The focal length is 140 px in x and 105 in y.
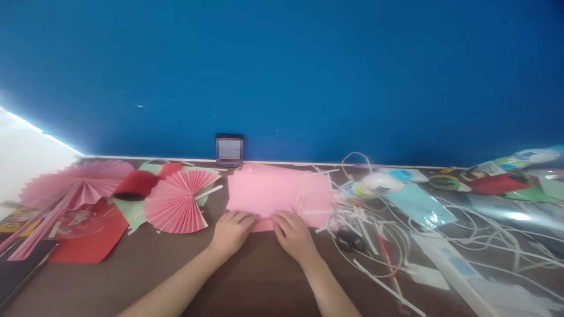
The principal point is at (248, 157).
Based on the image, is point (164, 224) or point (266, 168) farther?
point (266, 168)

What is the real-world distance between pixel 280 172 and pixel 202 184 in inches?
10.03

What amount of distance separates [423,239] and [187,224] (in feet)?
1.930

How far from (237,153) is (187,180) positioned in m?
0.177

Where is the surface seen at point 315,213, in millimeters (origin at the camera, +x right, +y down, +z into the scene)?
(182, 201, 382)

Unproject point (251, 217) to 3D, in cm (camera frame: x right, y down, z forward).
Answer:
(0.8, 18.2, 32.1)

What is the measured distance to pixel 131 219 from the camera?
1.085 feet

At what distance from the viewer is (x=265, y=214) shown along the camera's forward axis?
1.195 feet

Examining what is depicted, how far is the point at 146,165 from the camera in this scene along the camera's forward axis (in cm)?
45.1

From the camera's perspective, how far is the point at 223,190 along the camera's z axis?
16.62 inches

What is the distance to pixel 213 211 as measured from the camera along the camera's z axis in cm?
36.8

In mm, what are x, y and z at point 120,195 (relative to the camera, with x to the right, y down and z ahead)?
(-298, 116, 329)

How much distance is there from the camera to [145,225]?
33.2 centimetres

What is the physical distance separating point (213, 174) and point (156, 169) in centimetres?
18.0

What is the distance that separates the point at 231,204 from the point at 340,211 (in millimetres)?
305

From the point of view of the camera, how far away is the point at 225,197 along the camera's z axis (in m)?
0.405

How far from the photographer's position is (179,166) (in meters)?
0.451

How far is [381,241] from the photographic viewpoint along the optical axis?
1.140ft

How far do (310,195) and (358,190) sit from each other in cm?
12.2
